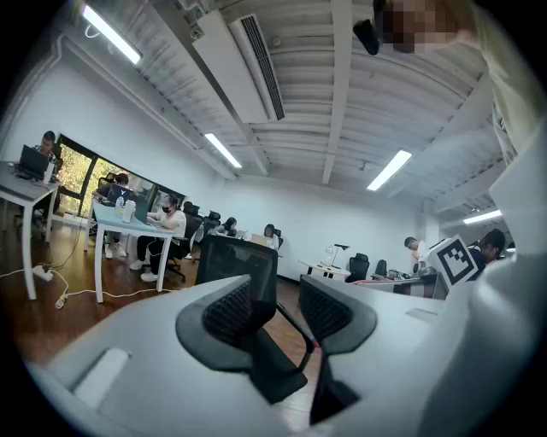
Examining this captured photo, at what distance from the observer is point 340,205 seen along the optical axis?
113.78 inches

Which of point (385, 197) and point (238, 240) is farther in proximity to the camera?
point (385, 197)

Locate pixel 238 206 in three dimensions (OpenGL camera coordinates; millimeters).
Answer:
(-1011, 281, -3536)

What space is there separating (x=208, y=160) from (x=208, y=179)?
3.358ft

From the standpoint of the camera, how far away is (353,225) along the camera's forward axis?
2.73 m

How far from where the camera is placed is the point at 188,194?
3.18 metres

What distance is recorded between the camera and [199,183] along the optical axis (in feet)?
11.20

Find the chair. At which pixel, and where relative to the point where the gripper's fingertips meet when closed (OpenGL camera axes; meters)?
(239, 261), offset (-0.180, -0.171, -0.505)

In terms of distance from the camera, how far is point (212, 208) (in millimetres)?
3755

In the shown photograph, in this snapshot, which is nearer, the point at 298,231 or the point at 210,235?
the point at 210,235

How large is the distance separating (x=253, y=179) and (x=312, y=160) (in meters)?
1.73

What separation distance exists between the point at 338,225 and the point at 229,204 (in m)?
2.97

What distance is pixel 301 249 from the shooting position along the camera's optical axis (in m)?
2.90

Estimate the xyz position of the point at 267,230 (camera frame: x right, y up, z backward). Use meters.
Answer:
(-0.125, -0.264, -2.583)

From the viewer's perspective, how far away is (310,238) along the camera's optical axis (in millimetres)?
2899

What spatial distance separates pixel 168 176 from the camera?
8.228ft

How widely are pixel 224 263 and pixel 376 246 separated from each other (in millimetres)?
3283

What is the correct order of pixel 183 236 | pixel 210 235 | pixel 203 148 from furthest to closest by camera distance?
pixel 203 148, pixel 183 236, pixel 210 235
